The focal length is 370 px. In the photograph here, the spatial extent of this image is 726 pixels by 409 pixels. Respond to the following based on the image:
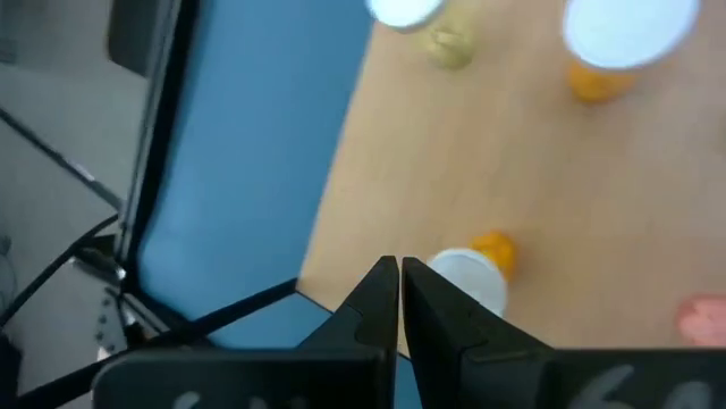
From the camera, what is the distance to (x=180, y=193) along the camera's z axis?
317 millimetres

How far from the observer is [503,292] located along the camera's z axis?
10.6 centimetres

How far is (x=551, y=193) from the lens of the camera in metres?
0.150

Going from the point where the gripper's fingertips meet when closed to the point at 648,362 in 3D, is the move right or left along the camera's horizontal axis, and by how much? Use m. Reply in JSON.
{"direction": "right", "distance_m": 0.017}

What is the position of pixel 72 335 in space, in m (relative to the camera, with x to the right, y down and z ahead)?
(-1.645, 0.714, 2.033)

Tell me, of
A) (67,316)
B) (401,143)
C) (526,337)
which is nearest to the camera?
(526,337)

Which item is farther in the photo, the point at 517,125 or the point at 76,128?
the point at 76,128

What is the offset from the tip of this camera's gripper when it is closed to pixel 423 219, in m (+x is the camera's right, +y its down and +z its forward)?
(0.017, -0.013, 0.067)

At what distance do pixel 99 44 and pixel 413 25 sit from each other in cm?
216.3

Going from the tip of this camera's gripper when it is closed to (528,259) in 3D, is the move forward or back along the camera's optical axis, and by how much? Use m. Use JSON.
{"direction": "forward", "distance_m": 0.047}

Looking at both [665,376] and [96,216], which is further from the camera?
[96,216]

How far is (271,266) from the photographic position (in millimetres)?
277

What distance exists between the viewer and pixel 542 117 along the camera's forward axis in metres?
0.149

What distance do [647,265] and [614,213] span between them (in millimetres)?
23

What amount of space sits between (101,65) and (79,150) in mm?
459

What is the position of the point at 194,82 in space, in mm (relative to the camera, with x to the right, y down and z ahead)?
(-141, -103, 300)

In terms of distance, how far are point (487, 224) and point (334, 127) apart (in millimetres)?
125

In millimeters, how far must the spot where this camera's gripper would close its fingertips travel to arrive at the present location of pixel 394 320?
43

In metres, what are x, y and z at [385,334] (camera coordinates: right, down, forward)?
(0.003, 0.021, 0.062)

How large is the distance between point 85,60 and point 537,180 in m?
2.282

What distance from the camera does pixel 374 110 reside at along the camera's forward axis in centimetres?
18.2

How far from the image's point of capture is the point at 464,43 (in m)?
0.154

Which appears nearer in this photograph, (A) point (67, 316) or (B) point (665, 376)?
(B) point (665, 376)

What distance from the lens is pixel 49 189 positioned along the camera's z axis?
6.642ft

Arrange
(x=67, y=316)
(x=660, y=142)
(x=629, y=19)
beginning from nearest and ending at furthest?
(x=629, y=19)
(x=660, y=142)
(x=67, y=316)

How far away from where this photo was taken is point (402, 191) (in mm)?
180

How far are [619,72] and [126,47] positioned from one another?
1.981 m
